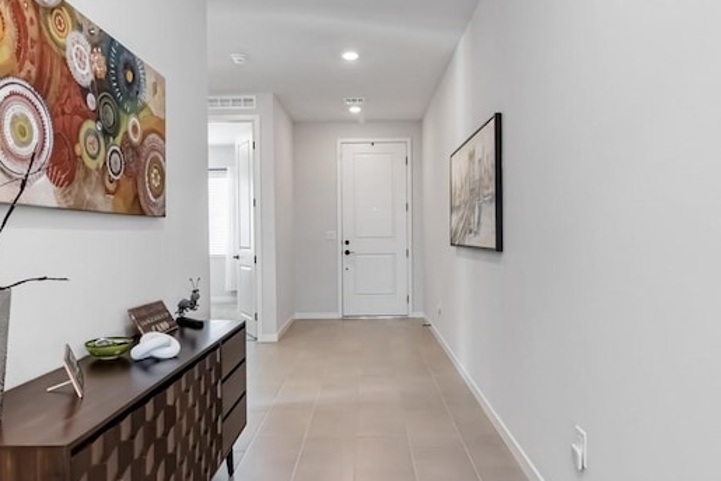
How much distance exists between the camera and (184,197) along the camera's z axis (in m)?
2.83

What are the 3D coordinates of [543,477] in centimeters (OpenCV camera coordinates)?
(79, 102, 216)

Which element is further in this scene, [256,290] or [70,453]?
[256,290]

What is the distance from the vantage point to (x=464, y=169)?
148 inches

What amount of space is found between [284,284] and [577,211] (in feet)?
15.7

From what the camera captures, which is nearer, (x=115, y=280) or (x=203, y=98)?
(x=115, y=280)

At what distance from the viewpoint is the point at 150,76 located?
233cm

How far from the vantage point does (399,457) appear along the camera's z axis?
2642mm

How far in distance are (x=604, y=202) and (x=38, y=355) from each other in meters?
1.80

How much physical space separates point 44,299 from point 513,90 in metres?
2.20

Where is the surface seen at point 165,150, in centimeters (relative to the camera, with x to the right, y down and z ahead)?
(-95, -44, 255)

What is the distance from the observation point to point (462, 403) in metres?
3.47

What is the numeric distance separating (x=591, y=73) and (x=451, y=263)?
3.03 meters

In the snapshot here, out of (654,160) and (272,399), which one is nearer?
(654,160)

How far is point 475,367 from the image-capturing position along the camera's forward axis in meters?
3.59

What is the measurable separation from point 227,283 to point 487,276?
7.06m

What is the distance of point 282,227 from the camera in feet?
20.1

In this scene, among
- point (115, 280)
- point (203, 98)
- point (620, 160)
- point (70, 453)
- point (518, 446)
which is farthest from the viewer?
point (203, 98)

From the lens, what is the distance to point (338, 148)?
693 cm

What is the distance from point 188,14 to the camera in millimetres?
2897

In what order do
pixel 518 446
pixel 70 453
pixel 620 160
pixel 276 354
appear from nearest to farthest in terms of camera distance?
pixel 70 453 < pixel 620 160 < pixel 518 446 < pixel 276 354

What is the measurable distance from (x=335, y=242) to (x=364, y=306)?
0.96m

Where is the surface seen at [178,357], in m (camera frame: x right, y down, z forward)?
(-0.66, 0.43, 1.90)
